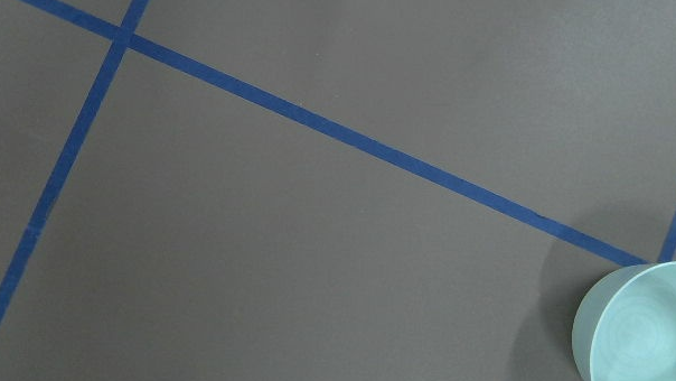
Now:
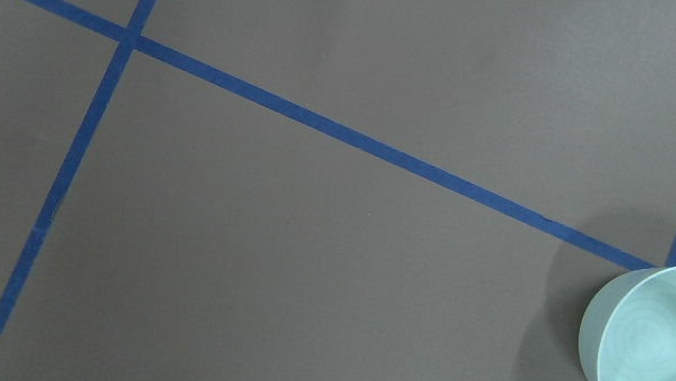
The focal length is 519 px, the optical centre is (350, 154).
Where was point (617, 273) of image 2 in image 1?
[610, 270]
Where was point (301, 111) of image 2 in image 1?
[295, 109]
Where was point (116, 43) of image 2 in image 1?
[110, 42]
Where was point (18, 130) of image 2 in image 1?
[12, 129]
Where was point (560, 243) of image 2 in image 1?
[553, 240]
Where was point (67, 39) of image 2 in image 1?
[61, 38]
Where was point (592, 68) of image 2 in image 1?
[585, 66]
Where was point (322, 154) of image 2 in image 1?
[317, 152]
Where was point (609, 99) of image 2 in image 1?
[602, 96]
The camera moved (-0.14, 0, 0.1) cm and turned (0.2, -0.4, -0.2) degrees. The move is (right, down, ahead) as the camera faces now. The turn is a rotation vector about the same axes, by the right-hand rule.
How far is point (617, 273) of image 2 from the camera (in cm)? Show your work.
In image 1: (610, 270)
Lens distortion: small
With the camera's turn undone = (610, 270) rotated by (-0.2, 0.4, 0.2) degrees = (614, 273)
Shift in x = 614 - 617 = -3 px, too small to triangulate
Depth: about 35.8 cm
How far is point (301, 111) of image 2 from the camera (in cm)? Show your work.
In image 1: (295, 109)
Lens distortion: small
With the camera's turn undone = (295, 109) rotated by (-0.2, 0.4, 0.2) degrees = (299, 111)
Shift in x = 299 - 301 = -2 px, too small to triangulate
Depth: about 34.6 cm
